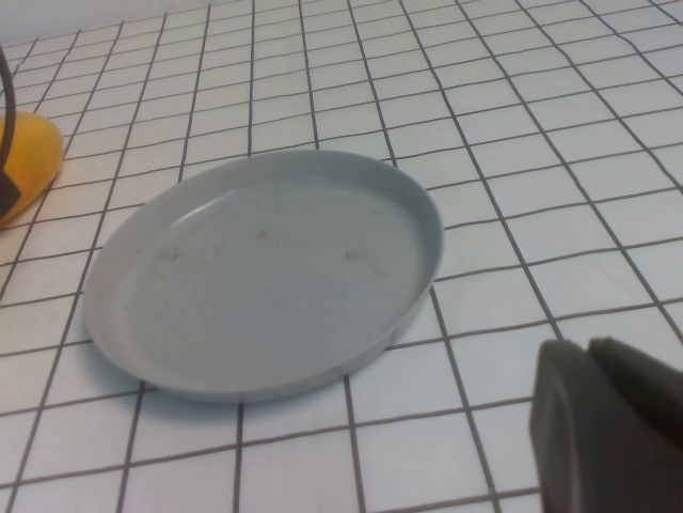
How far is it from the grey plate at x=267, y=279 over to point x=160, y=375, in mm? Just the number.
82
How far is it from point x=297, y=62 over to point x=447, y=436, in mm? Just the number.
433
How far is it from point x=108, y=224 over to point x=340, y=405, in mm? Just the number.
243
How far is it from point x=164, y=386 over to point x=287, y=95, in mm? Just the number.
328
distance from camera to the grey plate at x=267, y=279, in mm? Just the number.
367
Compute the depth of point x=108, y=224 in camera coordinates. [mm] Just the number.
450
Need depth of point x=287, y=95 from the camera. [mm] Just the number.
555
Camera-to-point x=340, y=405 range, in mm? Just the number.
293
